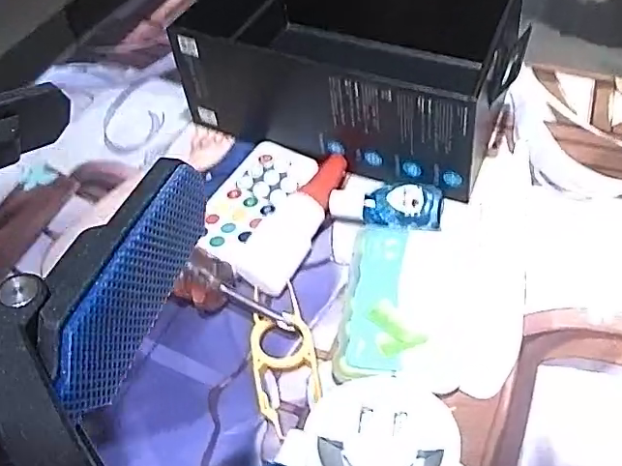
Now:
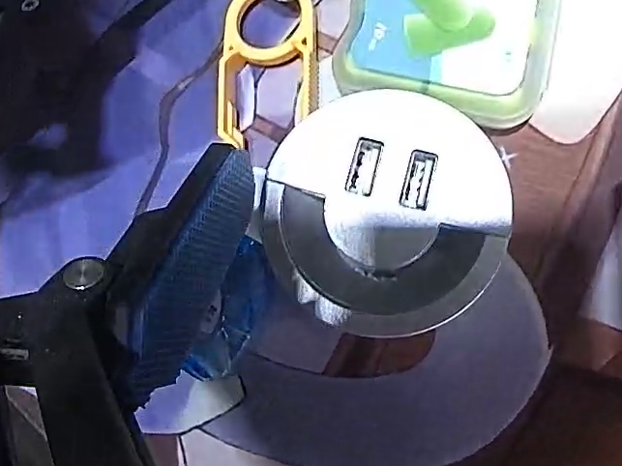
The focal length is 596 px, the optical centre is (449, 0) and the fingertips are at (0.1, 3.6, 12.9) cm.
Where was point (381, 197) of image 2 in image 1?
[378, 438]
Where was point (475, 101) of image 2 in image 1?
[425, 379]
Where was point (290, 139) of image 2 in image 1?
[312, 413]
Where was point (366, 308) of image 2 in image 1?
out of view
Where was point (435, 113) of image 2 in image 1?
[404, 388]
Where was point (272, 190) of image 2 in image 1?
[310, 442]
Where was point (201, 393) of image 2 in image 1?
out of view
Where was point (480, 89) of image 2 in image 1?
[426, 373]
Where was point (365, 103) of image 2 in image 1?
[357, 387]
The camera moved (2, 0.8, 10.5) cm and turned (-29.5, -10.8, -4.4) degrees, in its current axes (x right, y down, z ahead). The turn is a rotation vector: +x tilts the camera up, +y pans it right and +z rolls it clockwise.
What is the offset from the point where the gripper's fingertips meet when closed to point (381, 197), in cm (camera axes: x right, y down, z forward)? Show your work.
Same point in image 1: (378, 438)
Lens distortion: too large to triangulate
Depth ≈ 12.8 cm
Right of the camera ≈ -1.5 cm
Down from the camera ≈ 4.4 cm
From the fingertips = (right, down, depth) - fingertips = (-1.5, 4.4, 12.8) - (0.1, 3.6, 12.9) = (-1.6, 0.8, -0.1) cm
Between the fingers? yes
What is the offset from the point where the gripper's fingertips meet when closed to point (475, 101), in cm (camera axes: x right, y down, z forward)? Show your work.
Same point in image 1: (425, 379)
Lens distortion: too large to triangulate
Depth ≈ 14.1 cm
Right of the camera = (x - centre x) · depth / focal length = (475 - 449) · 14.1 / 596 = 0.6 cm
Down from the camera = (y - centre y) · depth / focal length = (101 - 0) · 14.1 / 596 = 2.4 cm
From the fingertips = (right, down, depth) - fingertips = (0.6, 2.4, 14.1) - (0.1, 3.6, 12.9) = (0.5, -1.2, 1.2) cm
Between the fingers? maybe
